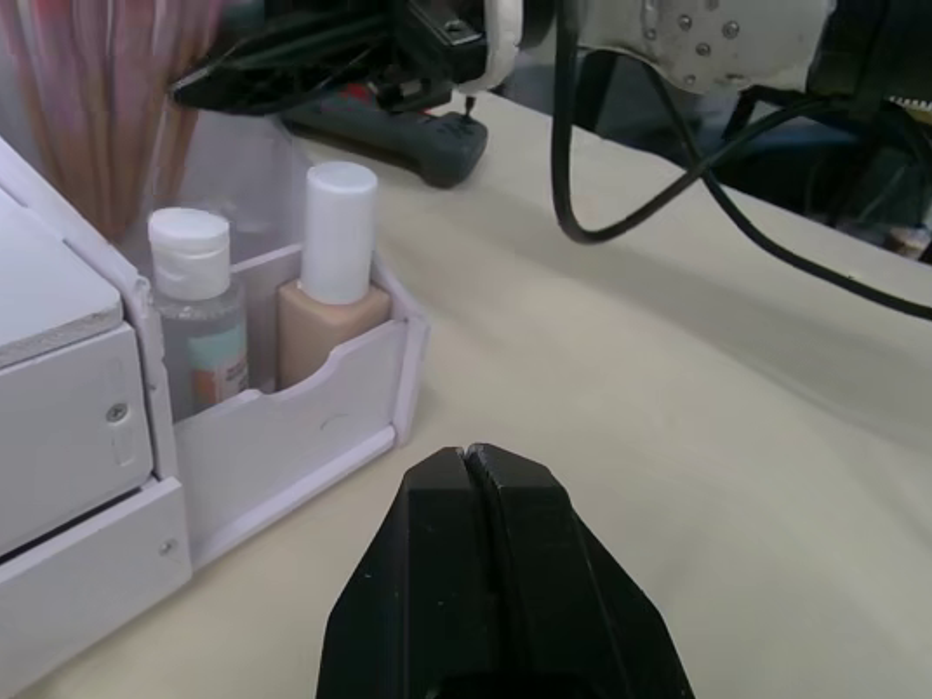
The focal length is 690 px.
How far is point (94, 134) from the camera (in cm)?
23.4
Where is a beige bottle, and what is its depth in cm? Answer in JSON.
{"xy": [331, 305], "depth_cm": 25.3}
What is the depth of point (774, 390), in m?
0.374
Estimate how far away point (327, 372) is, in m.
0.248
